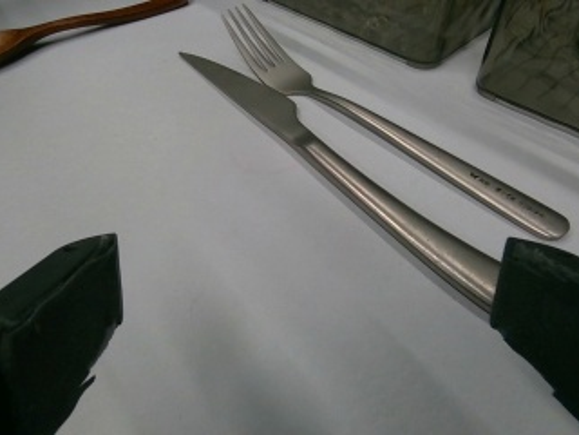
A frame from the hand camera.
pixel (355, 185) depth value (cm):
16
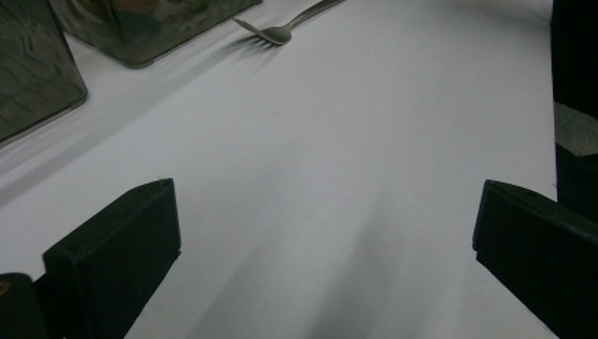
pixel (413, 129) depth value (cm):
21
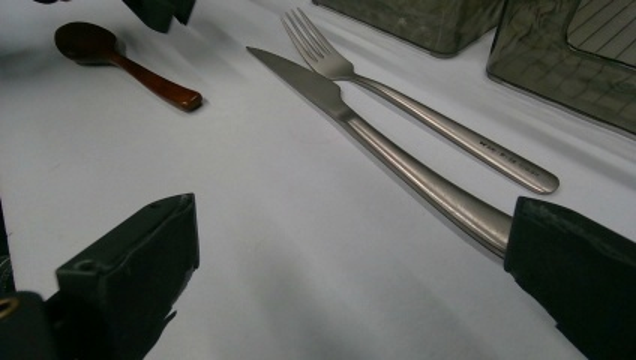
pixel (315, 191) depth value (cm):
16
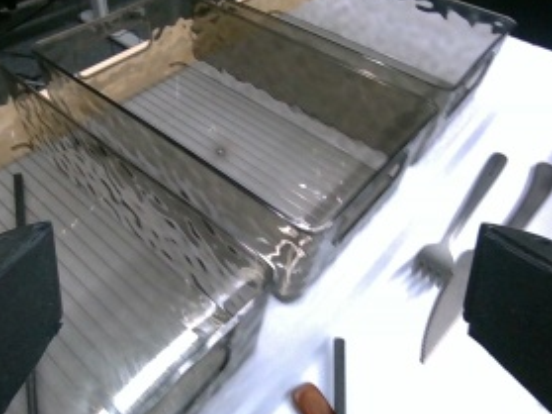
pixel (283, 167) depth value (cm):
35
